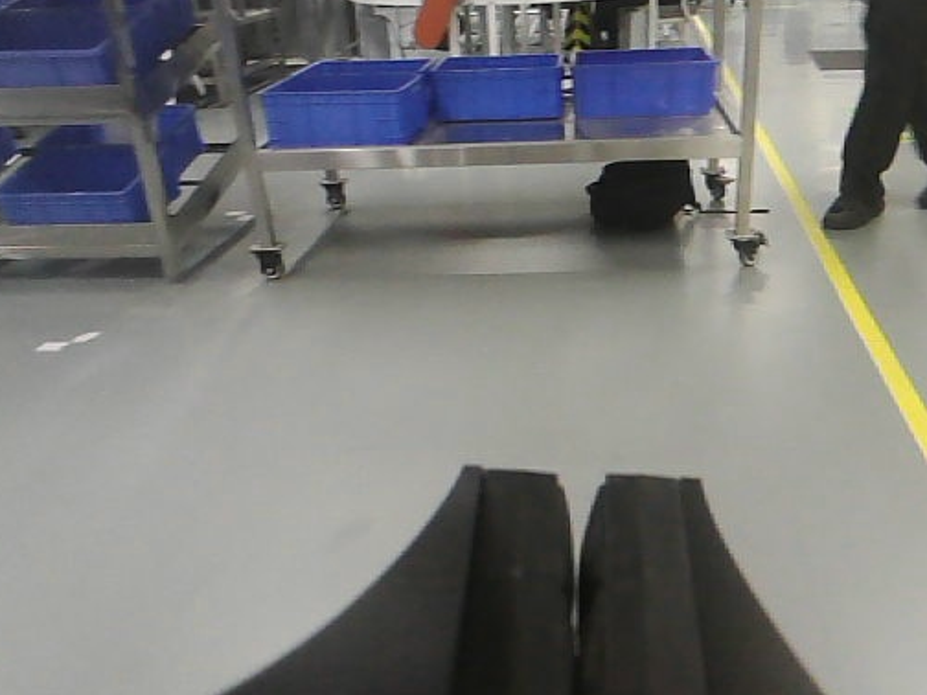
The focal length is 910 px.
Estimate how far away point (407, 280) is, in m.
2.616
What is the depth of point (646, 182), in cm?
286.3
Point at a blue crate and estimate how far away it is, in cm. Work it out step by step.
Location: (631, 81)
Edge pixels: (574, 84), (718, 81)
Span in pixels = sqrt((718 - 574)^2 + (84 - 81)^2) = 144 px
Physical span: about 43.8 cm
Distance from the camera = focal length * physical span / span in pixels = 910 * 43.8 / 144 = 276.8 cm
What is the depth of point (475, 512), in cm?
10.5
